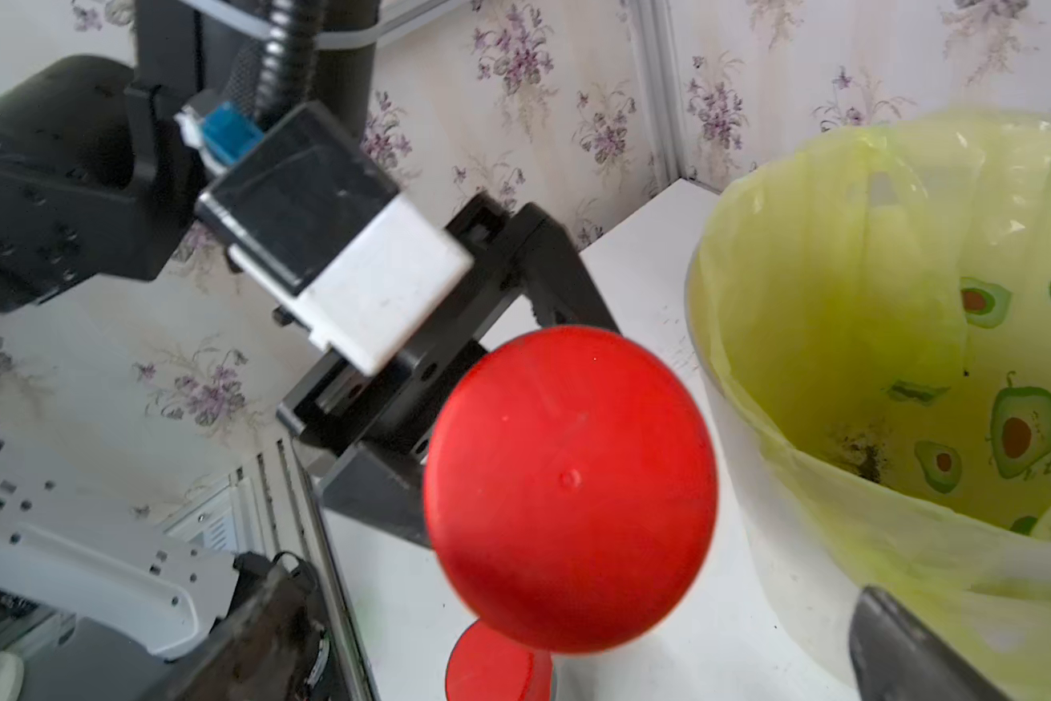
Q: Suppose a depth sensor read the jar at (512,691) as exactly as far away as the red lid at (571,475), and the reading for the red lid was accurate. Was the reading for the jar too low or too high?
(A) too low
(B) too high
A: A
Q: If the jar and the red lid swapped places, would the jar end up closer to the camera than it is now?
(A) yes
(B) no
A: A
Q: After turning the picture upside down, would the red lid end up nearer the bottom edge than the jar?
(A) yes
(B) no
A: A
